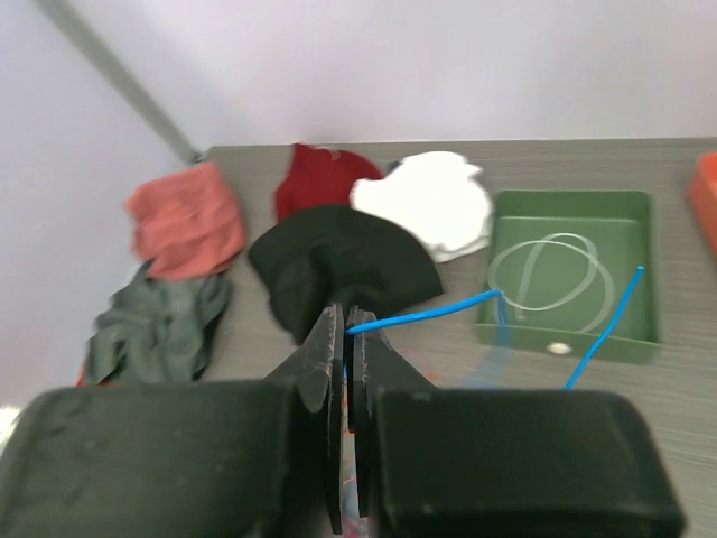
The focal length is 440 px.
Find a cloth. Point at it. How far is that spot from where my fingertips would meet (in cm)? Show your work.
Where the fingertips would meet: pixel (351, 321), depth ≈ 14.9 cm
Cloth: pixel (431, 195), depth ≈ 60.2 cm
Forward = object depth − fingertip depth = 60.2 − 14.9 = 45.3 cm
Right of the fingertips ≈ 10.1 cm
Down from the fingertips ≈ -11.8 cm
Straight-line distance = √(forward² + right² + down²) = √(45.3² + 10.1² + (-11.8)²) = 47.9 cm
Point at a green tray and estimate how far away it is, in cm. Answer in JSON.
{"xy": [613, 219], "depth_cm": 56.3}
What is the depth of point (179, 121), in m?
0.89
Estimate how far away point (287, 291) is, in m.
0.58
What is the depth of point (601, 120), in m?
0.61
